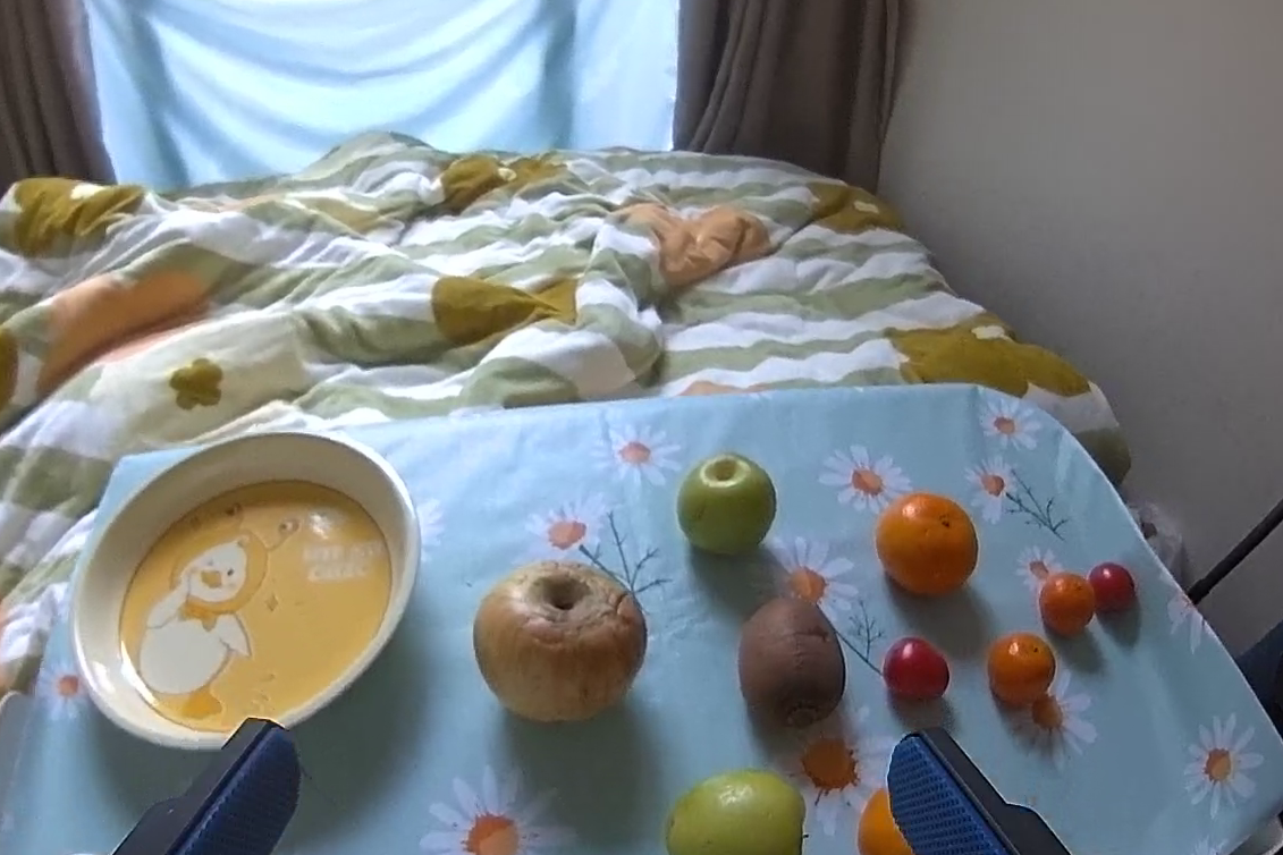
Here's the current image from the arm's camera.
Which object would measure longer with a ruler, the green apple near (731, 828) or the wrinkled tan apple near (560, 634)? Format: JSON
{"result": "wrinkled tan apple"}
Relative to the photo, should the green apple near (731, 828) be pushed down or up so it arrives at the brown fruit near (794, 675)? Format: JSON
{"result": "up"}
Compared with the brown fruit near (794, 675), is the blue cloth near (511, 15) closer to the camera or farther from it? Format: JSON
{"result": "farther"}
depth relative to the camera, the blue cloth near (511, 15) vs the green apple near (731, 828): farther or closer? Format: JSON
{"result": "farther"}
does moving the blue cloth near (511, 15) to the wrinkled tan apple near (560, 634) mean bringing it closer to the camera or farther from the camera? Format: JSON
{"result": "closer"}
